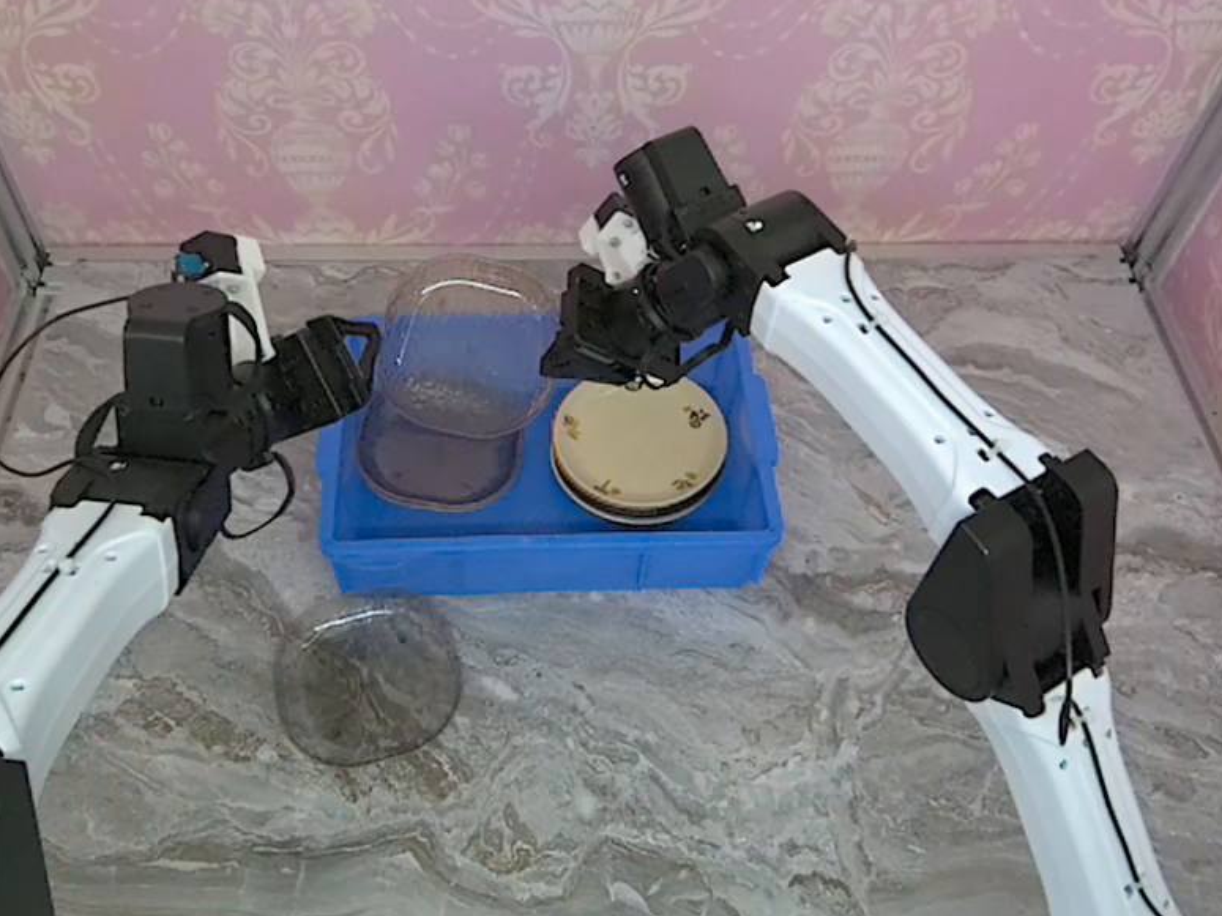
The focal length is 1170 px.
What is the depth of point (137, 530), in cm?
59.8
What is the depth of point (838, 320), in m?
0.660
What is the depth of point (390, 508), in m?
1.006
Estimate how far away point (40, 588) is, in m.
0.542
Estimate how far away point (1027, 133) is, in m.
1.156
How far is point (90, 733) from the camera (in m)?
0.912
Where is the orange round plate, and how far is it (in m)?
(584, 502), 1.002 m
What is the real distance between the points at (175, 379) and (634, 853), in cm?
48.4
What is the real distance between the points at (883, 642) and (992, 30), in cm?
55.5
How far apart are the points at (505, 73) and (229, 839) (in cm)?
69.7
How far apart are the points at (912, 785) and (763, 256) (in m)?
0.451
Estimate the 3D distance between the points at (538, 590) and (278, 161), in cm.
51.3
